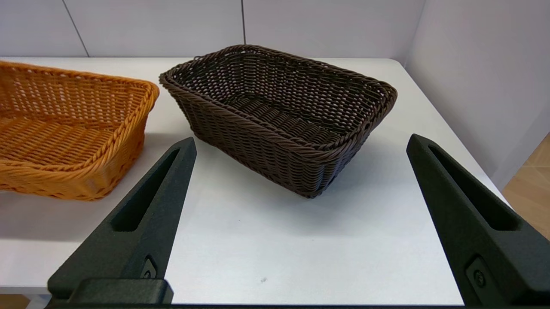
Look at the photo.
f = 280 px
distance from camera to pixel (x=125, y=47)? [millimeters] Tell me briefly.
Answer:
695 mm.
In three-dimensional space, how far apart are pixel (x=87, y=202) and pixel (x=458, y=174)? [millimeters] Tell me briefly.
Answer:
Just about 392 mm.
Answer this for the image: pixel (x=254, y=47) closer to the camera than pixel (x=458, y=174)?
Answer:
Nope.
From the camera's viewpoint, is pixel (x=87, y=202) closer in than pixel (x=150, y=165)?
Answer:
Yep.
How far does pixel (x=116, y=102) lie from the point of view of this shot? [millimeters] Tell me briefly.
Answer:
It's 428 mm away.
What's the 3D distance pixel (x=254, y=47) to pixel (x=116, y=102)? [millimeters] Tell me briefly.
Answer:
My estimate is 242 mm.
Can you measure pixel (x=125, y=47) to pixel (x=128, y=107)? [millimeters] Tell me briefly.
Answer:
Straight line: 367 mm.
